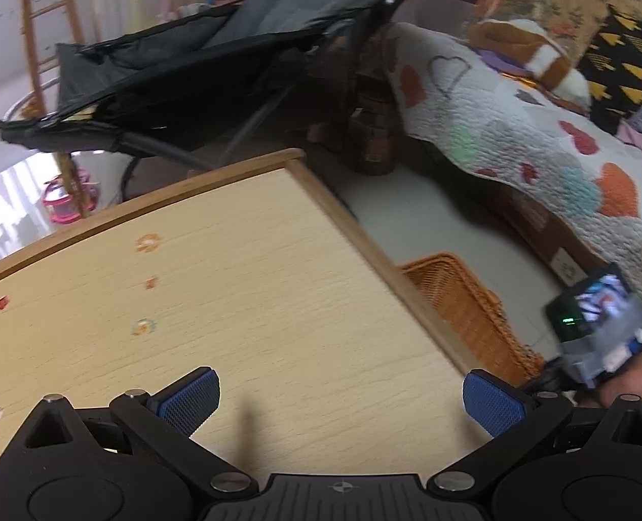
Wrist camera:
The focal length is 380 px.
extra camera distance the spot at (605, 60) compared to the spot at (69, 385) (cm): 49
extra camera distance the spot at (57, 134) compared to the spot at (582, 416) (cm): 36
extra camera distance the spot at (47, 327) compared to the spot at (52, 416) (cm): 13
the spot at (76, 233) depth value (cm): 26
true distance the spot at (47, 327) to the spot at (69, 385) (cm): 5
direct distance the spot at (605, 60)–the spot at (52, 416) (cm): 115
